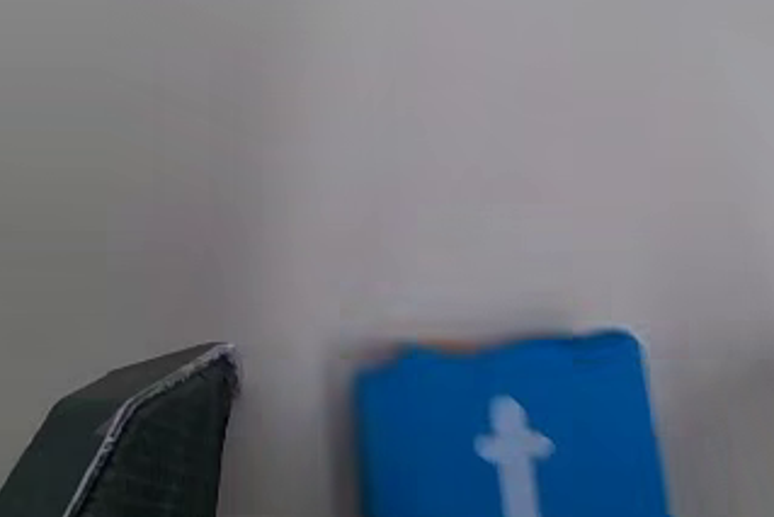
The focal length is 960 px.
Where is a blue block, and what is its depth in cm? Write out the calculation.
Location: (518, 515)
Edges: (364, 509), (661, 479)
Size in pixels = √((661 − 364)² + (509 − 479)²) = 299 px
Physical size ≈ 3.0 cm
Depth = focal length × physical size / size in pixels = 960 × 3.0 / 299 = 9.6 cm
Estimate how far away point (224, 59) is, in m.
0.117
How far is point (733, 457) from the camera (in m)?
0.109
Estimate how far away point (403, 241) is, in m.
0.113
